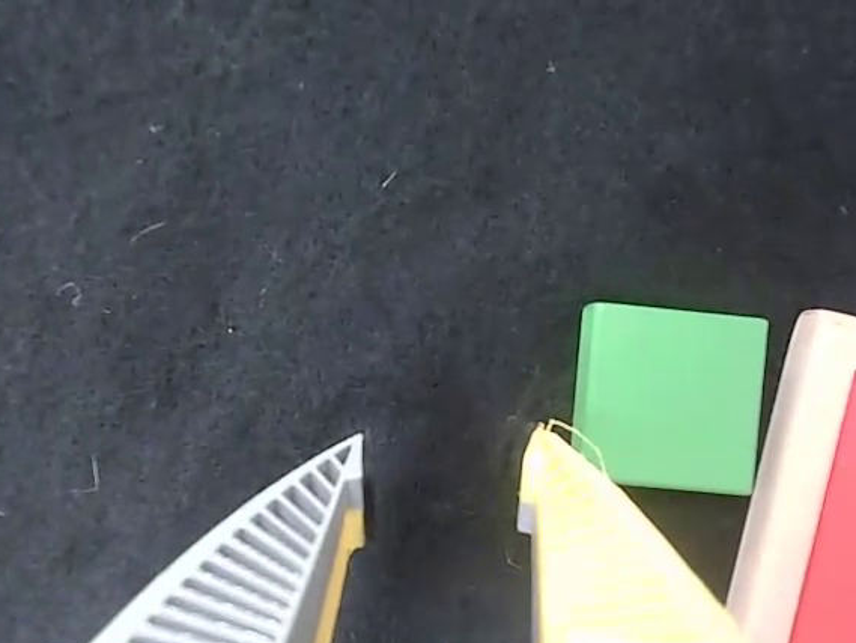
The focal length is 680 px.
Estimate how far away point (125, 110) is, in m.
0.14
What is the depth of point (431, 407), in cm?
13.8
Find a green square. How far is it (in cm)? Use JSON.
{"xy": [674, 395], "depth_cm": 13.2}
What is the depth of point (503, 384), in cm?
13.8
